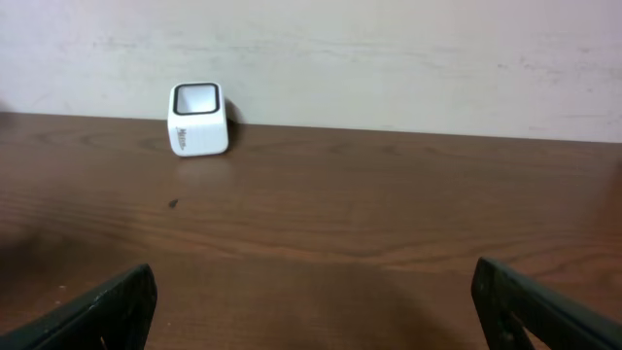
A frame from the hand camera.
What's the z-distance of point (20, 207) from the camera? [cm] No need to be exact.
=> 38 centimeters
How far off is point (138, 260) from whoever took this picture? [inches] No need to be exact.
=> 12 inches
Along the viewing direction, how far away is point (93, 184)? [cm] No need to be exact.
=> 43 centimeters
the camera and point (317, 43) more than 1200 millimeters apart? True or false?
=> False
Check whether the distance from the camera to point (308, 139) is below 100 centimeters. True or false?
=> True
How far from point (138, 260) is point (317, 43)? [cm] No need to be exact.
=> 41 centimeters
